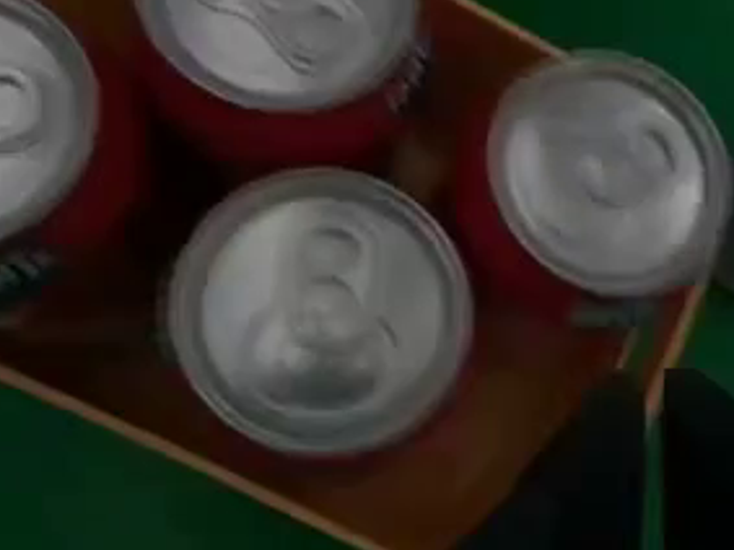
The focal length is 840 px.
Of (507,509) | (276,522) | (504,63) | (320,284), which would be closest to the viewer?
(507,509)

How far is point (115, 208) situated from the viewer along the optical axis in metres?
0.178

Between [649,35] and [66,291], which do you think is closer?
[66,291]

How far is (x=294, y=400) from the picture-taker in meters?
0.161

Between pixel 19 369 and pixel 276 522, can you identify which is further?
pixel 276 522

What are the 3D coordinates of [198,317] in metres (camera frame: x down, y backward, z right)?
(0.008, -0.164, -0.030)

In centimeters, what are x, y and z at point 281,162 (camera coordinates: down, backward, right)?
(-2.3, -17.7, -1.6)

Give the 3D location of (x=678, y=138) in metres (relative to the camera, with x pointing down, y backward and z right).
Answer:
(-0.030, -0.177, 0.068)

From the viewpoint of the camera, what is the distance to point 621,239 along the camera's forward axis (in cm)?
17.1

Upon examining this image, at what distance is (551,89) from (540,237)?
0.034 m

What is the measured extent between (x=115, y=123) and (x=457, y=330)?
0.078m

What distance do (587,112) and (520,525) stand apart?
0.130m

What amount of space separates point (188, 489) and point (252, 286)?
13.7cm

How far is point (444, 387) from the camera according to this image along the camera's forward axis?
0.163 m

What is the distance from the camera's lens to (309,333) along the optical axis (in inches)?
6.47

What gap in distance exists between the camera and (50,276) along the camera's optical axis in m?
0.176

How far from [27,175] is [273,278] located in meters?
0.046

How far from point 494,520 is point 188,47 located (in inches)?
5.17

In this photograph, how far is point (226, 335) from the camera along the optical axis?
0.536ft

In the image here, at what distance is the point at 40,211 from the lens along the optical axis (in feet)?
0.542

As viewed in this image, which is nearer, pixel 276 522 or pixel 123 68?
pixel 123 68

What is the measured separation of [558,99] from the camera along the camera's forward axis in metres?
0.177

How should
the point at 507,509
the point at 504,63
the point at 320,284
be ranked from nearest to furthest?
1. the point at 507,509
2. the point at 320,284
3. the point at 504,63
